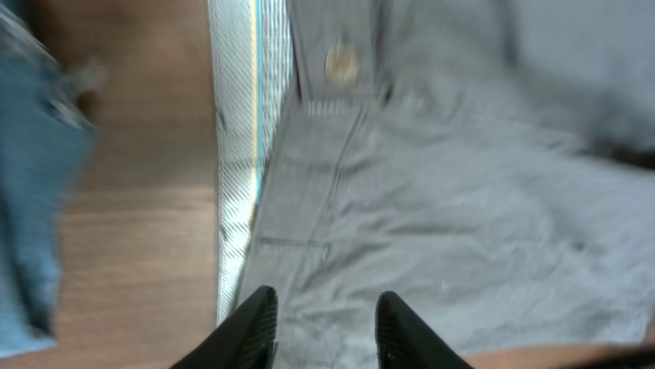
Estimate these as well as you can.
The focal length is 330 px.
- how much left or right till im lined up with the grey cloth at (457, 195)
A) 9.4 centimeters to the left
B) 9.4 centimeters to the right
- B
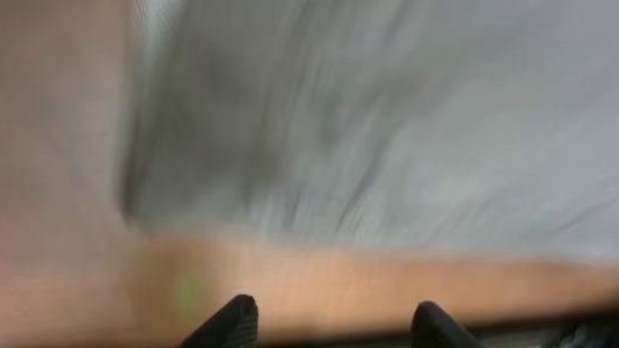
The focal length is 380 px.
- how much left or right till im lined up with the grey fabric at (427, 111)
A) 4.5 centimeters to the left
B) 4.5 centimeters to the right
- B
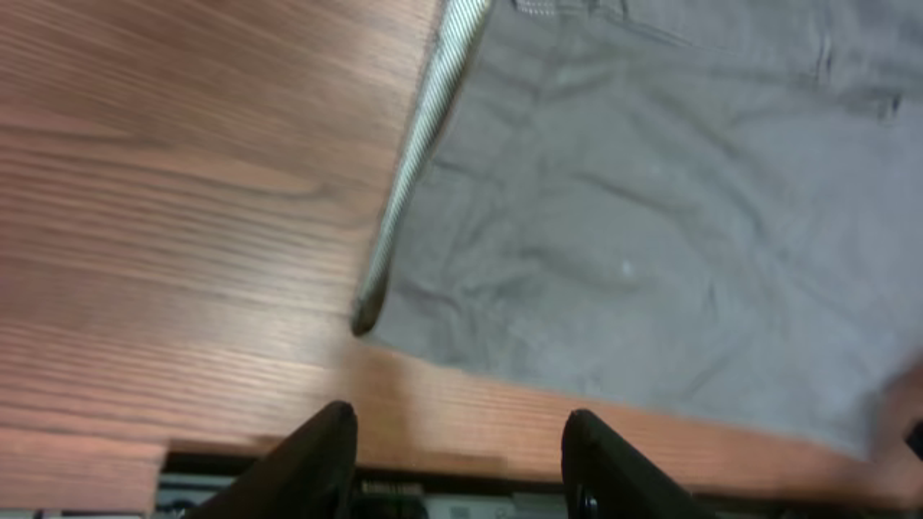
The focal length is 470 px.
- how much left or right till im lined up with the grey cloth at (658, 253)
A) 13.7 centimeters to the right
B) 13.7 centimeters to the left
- A
